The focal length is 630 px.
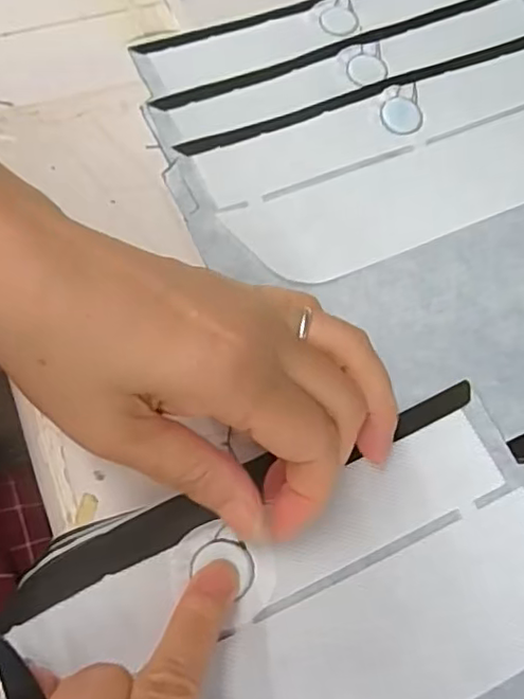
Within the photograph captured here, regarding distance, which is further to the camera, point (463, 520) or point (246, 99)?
point (246, 99)

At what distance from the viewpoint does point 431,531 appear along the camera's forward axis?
0.23 metres

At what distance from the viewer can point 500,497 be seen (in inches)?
9.20

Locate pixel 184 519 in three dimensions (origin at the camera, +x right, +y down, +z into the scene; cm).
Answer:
(-2.8, 6.2, 22.8)

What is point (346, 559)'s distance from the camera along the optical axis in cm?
22.4

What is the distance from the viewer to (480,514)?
231 millimetres

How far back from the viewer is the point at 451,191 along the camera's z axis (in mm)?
315

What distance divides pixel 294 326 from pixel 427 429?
0.07 m

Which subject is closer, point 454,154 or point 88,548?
point 88,548

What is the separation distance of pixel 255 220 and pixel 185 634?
0.620 ft

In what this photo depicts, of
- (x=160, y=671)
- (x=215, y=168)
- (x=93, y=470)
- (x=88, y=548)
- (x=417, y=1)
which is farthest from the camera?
(x=417, y=1)

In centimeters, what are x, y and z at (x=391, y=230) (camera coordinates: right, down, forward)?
(6.2, -5.5, 30.2)

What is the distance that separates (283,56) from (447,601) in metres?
0.29

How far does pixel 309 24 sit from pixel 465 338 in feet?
0.69

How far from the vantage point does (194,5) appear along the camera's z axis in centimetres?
42.4

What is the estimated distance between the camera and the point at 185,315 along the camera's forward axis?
7.49 inches

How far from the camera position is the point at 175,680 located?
17.6cm

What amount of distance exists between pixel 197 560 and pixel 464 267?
181 mm

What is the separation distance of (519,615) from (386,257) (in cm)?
16.4

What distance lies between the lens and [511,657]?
201 millimetres

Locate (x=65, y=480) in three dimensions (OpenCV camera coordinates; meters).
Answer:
(-0.078, 0.053, 0.252)

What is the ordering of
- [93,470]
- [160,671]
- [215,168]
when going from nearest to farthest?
[160,671]
[93,470]
[215,168]
